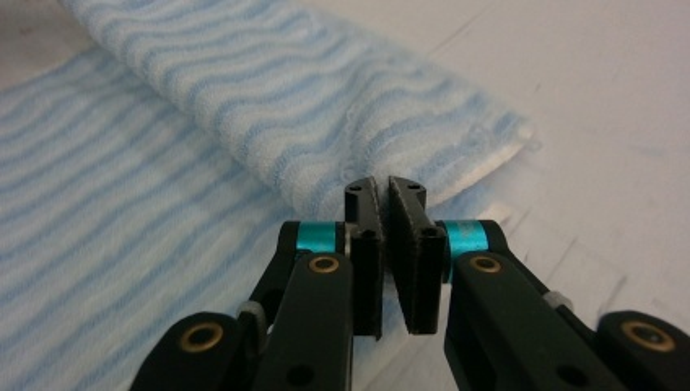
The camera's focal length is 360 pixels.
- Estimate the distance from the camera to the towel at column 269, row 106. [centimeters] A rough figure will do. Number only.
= 17
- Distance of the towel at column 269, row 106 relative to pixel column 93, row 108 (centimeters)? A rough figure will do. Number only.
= 11
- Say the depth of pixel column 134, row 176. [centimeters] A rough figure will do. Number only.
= 17
